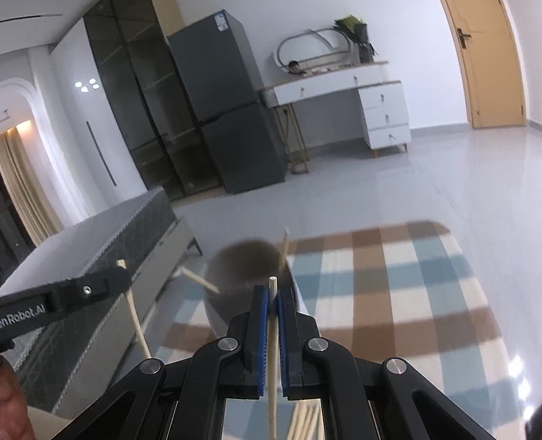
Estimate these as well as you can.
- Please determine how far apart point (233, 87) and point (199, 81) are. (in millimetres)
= 258
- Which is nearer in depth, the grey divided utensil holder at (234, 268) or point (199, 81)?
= grey divided utensil holder at (234, 268)
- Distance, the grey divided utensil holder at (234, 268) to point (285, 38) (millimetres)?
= 2172
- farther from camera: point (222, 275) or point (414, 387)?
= point (222, 275)
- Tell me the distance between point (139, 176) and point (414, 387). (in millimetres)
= 2553
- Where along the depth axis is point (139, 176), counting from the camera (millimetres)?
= 2187
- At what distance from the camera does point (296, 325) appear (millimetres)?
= 89
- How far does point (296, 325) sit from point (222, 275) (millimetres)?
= 227
